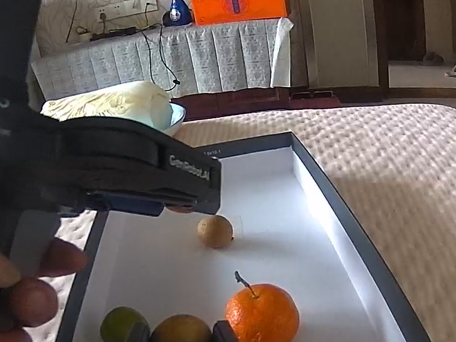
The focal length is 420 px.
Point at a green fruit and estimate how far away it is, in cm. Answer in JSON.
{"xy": [114, 319], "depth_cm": 22.7}
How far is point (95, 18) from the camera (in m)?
2.017
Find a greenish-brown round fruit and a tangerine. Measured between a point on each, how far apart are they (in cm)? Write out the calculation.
Greenish-brown round fruit: at (216, 231), depth ≈ 29.5 cm
Tangerine: at (262, 314), depth ≈ 20.2 cm
Difference in the image plane ≈ 4.4 cm
Depth difference = 29.5 - 20.2 = 9.3 cm
Straight-line distance = sqrt(difference in the image plane^2 + depth difference^2) = sqrt(4.4^2 + 9.3^2) = 10.3 cm
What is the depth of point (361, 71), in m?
1.903
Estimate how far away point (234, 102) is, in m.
1.760
